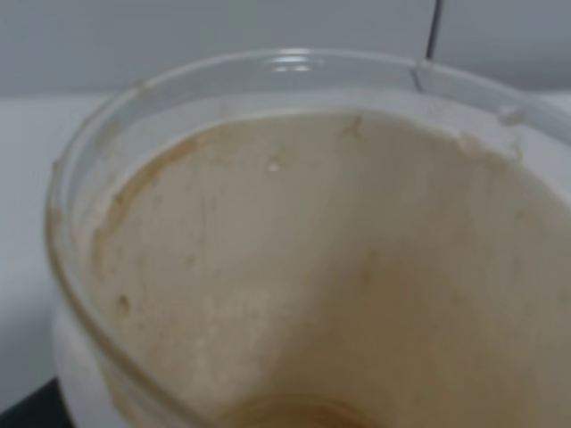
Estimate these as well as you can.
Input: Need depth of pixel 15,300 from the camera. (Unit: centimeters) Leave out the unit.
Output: 20
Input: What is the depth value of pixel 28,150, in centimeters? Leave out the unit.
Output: 29
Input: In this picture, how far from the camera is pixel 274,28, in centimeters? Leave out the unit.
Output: 33
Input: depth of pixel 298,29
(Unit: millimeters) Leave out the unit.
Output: 333
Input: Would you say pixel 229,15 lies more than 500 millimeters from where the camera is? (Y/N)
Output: N
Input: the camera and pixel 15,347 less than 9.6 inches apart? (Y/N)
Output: Y
